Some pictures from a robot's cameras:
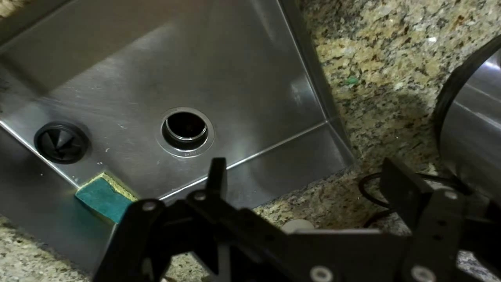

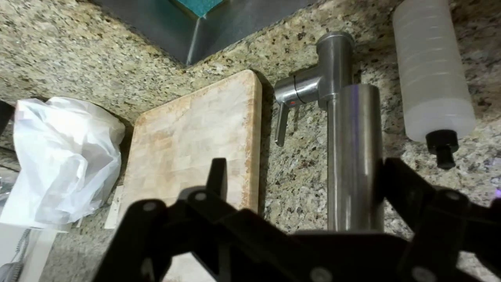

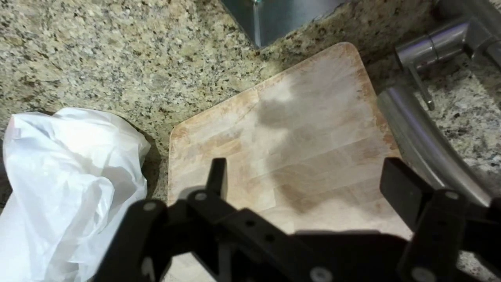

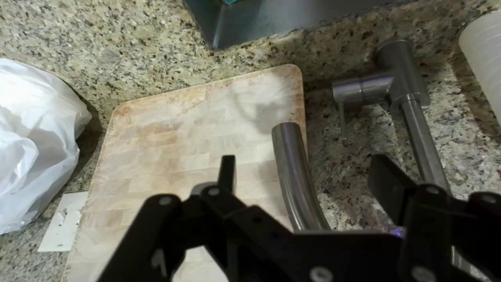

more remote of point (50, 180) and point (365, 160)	Point (50, 180)
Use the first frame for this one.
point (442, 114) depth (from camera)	39.0 centimeters
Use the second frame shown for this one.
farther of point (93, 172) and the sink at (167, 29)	Point (93, 172)
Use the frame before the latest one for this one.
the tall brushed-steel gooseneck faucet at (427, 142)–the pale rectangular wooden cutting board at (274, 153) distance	26.7 centimeters
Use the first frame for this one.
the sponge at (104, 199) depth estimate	60.6 centimeters
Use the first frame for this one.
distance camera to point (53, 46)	47.3 centimeters
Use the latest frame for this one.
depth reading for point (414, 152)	33.4 centimeters
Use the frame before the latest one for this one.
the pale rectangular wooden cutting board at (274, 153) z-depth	42.2 centimeters
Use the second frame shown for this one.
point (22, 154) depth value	65.0 centimeters
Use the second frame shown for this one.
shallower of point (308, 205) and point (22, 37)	Point (308, 205)
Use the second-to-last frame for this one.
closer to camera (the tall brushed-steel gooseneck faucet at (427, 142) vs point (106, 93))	The tall brushed-steel gooseneck faucet at (427, 142)
